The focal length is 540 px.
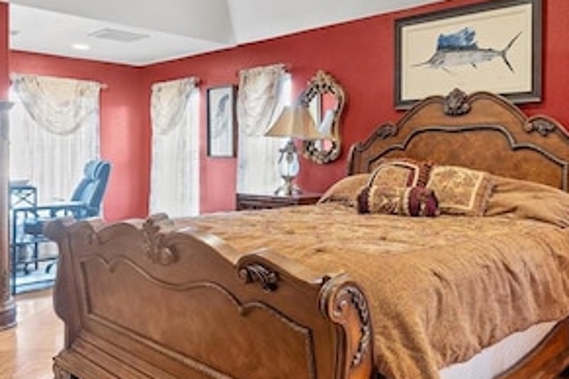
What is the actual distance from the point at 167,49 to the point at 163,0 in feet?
3.94

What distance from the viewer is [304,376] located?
5.53 ft

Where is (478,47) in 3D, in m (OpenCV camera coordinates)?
(1.41, -1.03, 3.67)

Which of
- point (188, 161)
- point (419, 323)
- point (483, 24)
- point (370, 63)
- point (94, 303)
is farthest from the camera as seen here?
point (188, 161)

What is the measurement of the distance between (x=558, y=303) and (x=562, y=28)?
1.90 metres

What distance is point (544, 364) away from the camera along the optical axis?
2461 mm

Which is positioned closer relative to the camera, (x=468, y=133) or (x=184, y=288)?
(x=184, y=288)

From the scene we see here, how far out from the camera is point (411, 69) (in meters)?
4.10

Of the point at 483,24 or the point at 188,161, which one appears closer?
the point at 483,24

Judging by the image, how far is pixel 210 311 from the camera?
2.05 metres

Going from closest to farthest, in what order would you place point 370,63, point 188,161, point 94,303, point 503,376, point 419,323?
point 419,323 < point 503,376 < point 94,303 < point 370,63 < point 188,161

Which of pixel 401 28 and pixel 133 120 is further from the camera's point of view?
pixel 133 120

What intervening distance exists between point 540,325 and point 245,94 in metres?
4.05

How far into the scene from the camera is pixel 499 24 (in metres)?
3.53

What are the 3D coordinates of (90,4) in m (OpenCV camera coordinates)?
(-1.54, -1.54, 4.72)

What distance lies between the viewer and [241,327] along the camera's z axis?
1902 mm

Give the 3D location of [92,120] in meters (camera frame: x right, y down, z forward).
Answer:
(-2.27, -0.88, 7.12)

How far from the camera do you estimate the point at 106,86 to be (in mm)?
7168

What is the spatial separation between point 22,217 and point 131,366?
463 centimetres

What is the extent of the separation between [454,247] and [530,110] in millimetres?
1900

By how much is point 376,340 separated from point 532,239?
1219mm

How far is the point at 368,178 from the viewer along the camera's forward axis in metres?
3.79

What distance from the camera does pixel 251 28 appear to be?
547 centimetres
